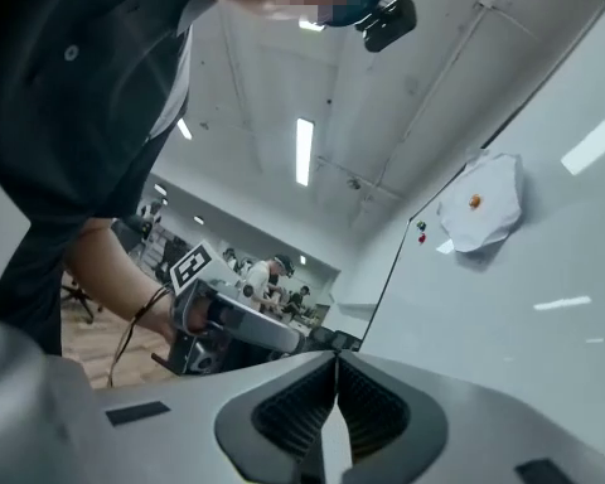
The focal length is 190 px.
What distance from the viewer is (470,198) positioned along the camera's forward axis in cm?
29.6

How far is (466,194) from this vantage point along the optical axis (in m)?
0.32

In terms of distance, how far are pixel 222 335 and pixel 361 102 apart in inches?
93.52

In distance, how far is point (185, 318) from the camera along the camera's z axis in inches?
7.33

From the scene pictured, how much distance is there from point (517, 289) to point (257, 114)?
3.35 m

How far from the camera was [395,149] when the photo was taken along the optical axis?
80.54 inches

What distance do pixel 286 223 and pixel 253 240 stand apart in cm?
105.8

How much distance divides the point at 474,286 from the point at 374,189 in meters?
2.90

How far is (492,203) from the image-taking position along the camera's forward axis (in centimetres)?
22.6

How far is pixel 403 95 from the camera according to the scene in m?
1.46

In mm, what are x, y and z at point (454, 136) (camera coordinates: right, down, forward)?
(1468, -1125, 1431)

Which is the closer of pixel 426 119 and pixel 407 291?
pixel 407 291

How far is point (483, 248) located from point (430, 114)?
1962 mm

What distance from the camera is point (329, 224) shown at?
424.1cm

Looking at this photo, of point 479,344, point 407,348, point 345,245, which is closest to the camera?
point 479,344

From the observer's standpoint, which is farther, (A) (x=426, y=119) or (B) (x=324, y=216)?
(B) (x=324, y=216)

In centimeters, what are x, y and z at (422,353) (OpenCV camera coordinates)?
(20.5, 19.7, 25.7)

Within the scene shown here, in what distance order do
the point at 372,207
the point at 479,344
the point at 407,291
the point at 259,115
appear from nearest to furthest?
the point at 479,344
the point at 407,291
the point at 259,115
the point at 372,207

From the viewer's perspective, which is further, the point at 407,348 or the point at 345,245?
the point at 345,245

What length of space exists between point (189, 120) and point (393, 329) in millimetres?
4482

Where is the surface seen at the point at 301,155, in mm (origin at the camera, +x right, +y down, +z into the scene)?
(-38, -1310, 2819)

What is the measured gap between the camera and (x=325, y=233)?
4.20m

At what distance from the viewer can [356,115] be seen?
1.95m
